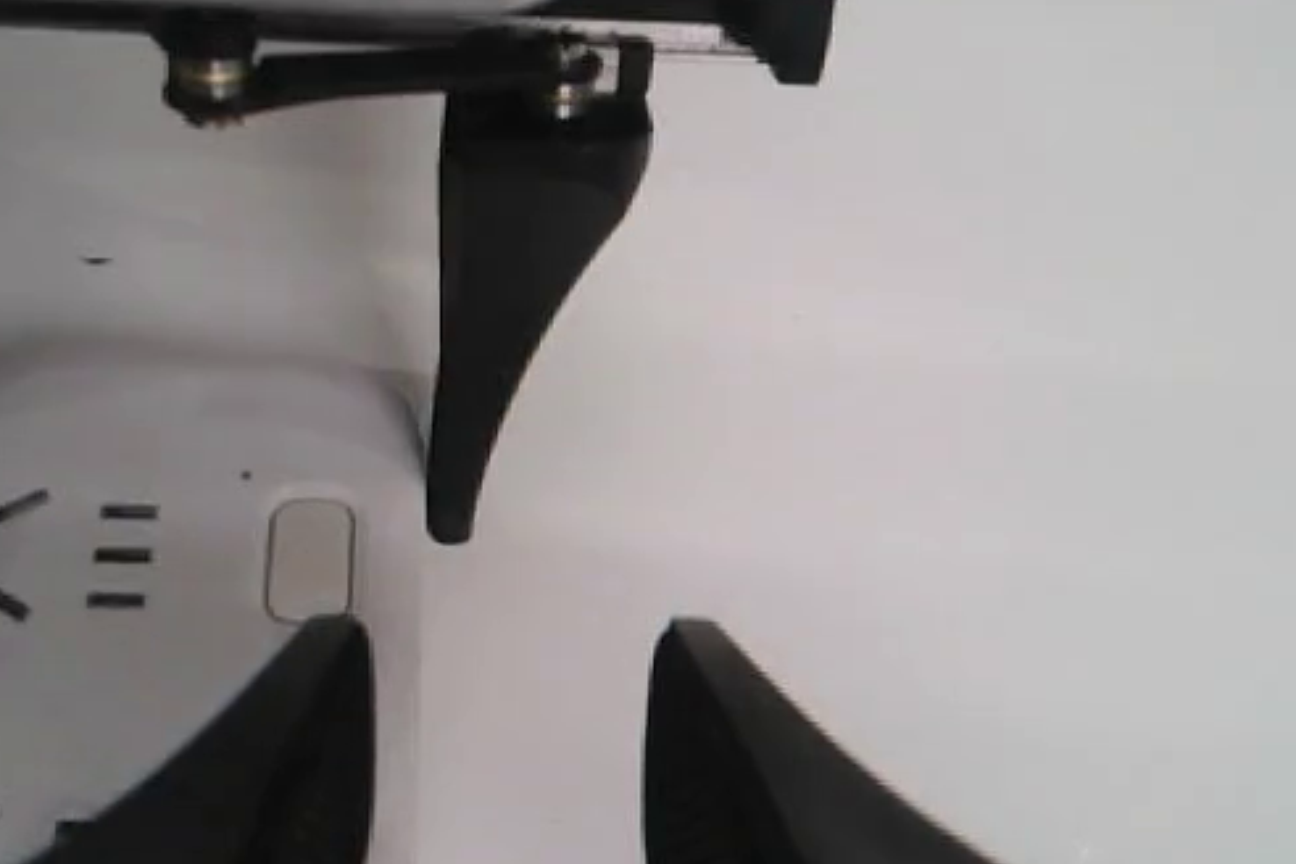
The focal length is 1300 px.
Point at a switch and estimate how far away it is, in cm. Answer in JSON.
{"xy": [309, 562], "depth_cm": 18.1}
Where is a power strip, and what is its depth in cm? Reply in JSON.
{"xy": [104, 680], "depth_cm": 17.1}
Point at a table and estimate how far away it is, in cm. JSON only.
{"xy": [1026, 364], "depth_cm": 24.0}
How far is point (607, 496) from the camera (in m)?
0.220
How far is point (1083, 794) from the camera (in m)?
0.206
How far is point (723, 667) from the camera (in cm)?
10.6
